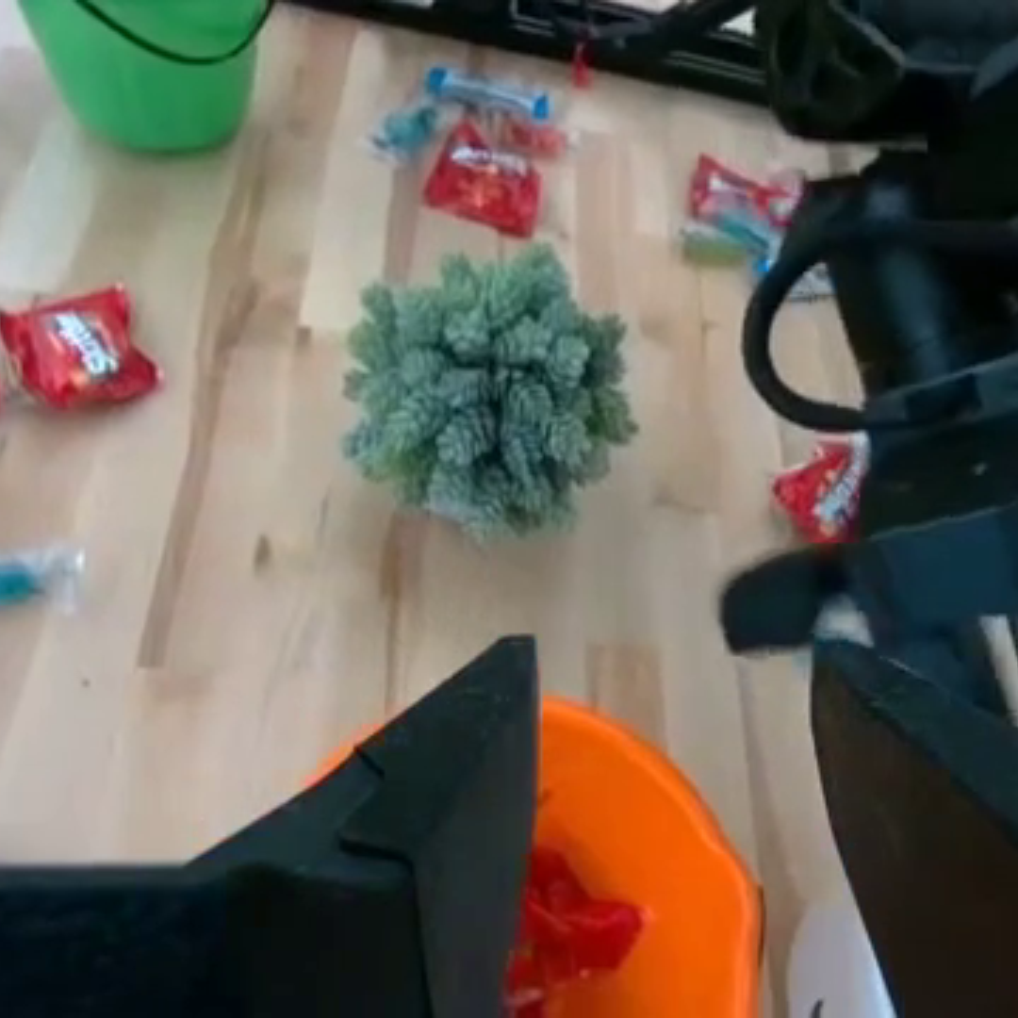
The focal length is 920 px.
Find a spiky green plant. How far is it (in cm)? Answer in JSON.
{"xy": [490, 369], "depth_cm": 42.5}
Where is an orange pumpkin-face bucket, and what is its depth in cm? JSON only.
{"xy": [629, 824], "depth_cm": 35.4}
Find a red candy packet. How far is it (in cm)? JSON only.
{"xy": [74, 357], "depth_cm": 48.4}
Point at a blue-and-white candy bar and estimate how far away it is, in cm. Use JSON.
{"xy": [453, 86], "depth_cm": 69.1}
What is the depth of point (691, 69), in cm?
76.5
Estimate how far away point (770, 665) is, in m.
0.52
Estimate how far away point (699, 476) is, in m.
0.57
